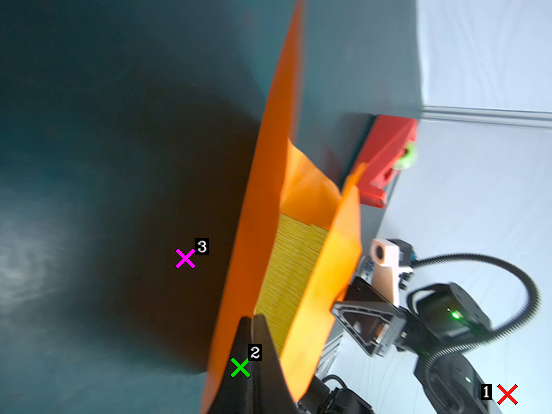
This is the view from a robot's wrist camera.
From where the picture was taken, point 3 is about 19.5 centimeters away.
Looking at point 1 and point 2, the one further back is point 1.
